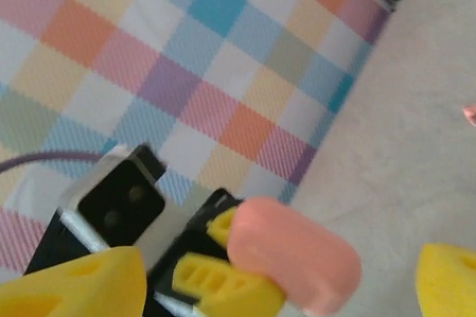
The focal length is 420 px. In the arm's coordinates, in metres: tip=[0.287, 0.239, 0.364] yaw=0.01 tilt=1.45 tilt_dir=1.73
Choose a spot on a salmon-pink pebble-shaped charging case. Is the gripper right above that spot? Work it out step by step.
Salmon-pink pebble-shaped charging case: at (276, 243)
Where the gripper would land: below the image
Gap right in the image ≈ -0.046 m
Gap up in the image ≈ 0.048 m
Image right, in the arm's axes = (cos(yaw), sin(yaw)) = (cos(0.01), sin(0.01)) = (1.000, 0.010)
Image up, in the arm's axes = (-sin(yaw), cos(yaw)) = (-0.010, 1.000)
Move = gap right × image right + gap up × image up = -0.046 × (1.000, 0.010) + 0.048 × (-0.010, 1.000) = (-0.046, 0.048) m
New position = tip + move = (0.287, 0.239) + (-0.046, 0.048) = (0.241, 0.287) m
Length of the move = √((-0.046)² + 0.048²) = 0.066 m
Lined up (within 0.02 m)? 0.066 ≥ 0.02, so no
